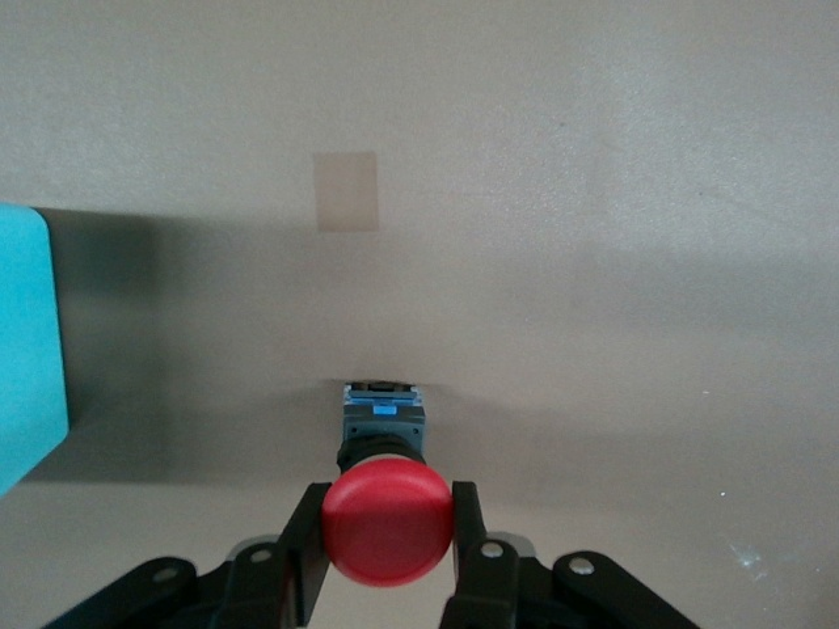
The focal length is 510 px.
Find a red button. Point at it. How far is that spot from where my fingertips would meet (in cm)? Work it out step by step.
Where the fingertips would meet: at (391, 512), depth: about 16.4 cm
Red button: at (386, 514), depth: about 13.7 cm
Ahead = object depth - fingertip depth = 13.7 - 16.4 = -2.7 cm
Right of the fingertips: about 0.0 cm
Down from the fingertips: about -1.0 cm
Total distance = sqrt(ahead^2 + right^2 + down^2) = sqrt((-2.7)^2 + 0.0^2 + (-1.0)^2) = 2.9 cm
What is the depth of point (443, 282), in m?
0.201
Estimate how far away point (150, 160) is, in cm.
18.6
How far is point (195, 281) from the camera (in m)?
0.196
